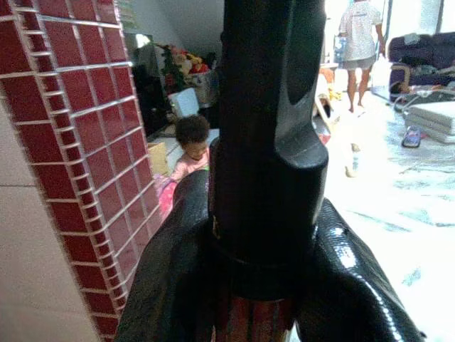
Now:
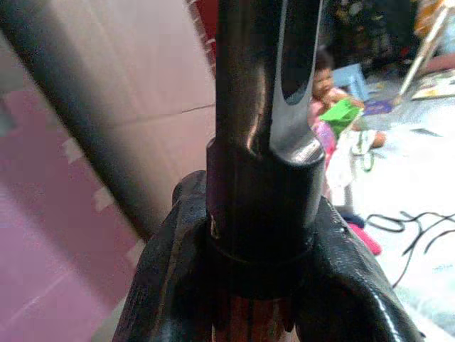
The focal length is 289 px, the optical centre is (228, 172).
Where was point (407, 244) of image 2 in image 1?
hidden
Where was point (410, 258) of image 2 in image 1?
hidden
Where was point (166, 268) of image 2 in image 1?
on the gripper
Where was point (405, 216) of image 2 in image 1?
hidden
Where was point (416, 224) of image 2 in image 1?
hidden
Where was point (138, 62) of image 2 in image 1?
out of view
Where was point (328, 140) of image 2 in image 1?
hidden
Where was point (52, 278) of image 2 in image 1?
out of view
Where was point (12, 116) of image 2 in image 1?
out of view
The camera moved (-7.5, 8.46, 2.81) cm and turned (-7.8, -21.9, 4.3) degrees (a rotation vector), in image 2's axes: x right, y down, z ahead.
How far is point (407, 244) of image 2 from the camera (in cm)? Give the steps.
Match in image 1: hidden, so can't triangulate
Depth by eye ≈ 96.0 cm
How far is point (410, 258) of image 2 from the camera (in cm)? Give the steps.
Match in image 1: hidden, so can't triangulate
Depth by eye ≈ 91.5 cm
